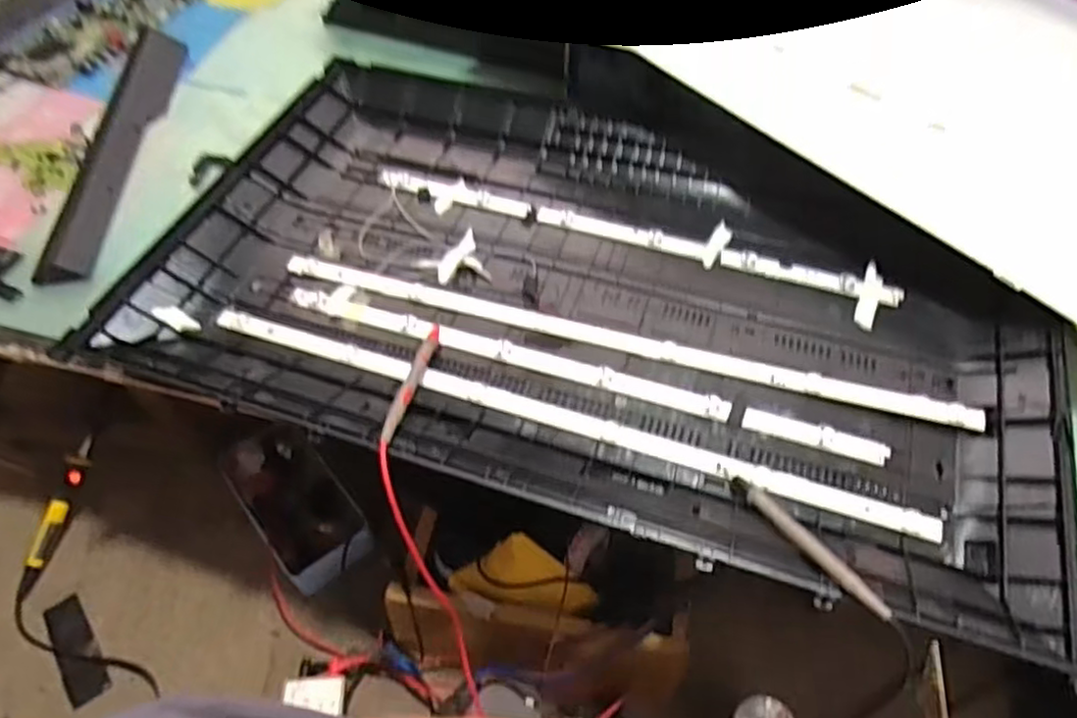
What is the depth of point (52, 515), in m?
0.725
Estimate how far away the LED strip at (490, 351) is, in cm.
55.7
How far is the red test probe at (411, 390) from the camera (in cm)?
51.8
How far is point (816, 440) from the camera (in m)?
0.513
